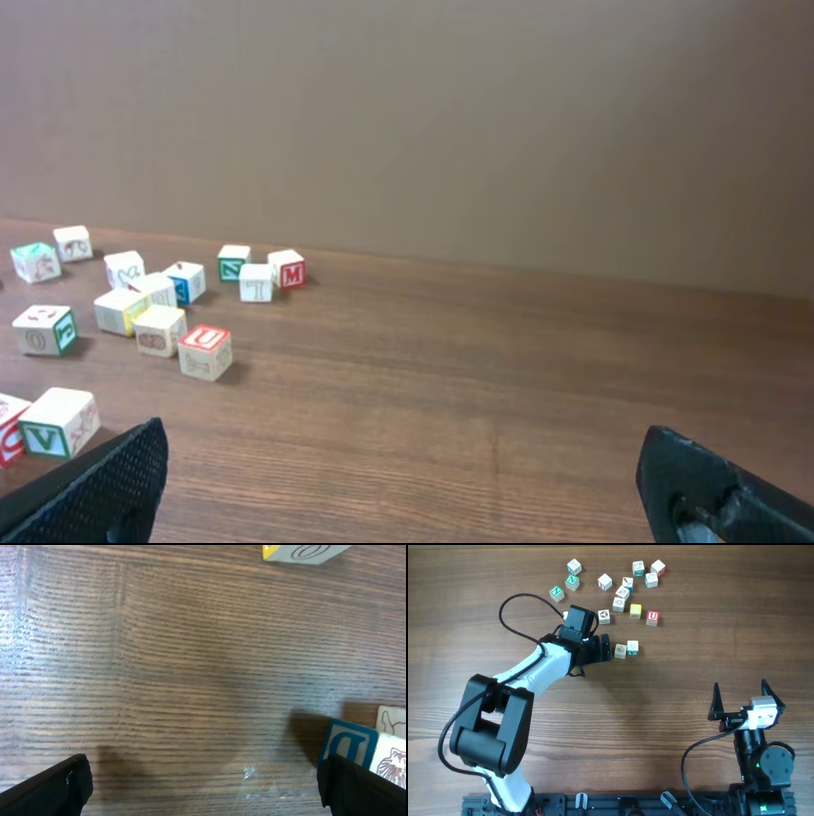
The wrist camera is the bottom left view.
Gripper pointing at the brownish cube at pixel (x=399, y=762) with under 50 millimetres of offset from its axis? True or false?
false

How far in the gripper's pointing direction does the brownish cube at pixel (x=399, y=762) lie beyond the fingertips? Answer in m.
0.008 metres more.

